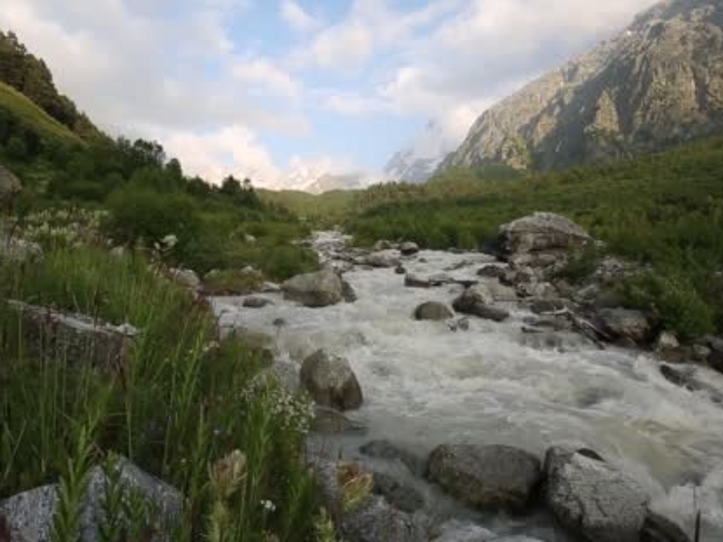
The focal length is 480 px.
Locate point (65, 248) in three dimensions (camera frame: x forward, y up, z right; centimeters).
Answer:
(463, 23, -303)

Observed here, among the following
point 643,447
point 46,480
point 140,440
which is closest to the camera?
point 46,480

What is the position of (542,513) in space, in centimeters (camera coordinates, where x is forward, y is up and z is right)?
(423, -205, 151)

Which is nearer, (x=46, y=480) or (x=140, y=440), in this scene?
(x=46, y=480)

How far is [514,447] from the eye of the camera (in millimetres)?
5254

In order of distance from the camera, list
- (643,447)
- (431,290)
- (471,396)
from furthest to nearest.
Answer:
(431,290), (471,396), (643,447)

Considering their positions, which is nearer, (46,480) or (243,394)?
(46,480)

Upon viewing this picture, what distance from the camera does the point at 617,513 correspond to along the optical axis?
389cm

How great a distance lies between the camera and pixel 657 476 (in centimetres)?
514

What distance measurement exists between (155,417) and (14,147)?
142 feet

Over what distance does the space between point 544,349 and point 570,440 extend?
318 centimetres

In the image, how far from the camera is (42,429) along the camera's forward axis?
170 cm

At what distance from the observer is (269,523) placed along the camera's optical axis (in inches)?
78.2

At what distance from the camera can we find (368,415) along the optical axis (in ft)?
19.4

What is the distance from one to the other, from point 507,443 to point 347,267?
12284mm

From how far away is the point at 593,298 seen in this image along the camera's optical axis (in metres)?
11.4

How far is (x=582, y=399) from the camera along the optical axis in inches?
270

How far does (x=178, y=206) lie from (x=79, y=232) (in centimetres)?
855

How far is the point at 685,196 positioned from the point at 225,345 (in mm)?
36210

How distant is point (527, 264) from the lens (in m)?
16.9

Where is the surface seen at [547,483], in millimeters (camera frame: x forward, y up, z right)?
(4372, -1855, 1604)

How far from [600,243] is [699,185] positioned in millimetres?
27262

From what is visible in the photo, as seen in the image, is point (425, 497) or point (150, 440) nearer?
point (150, 440)
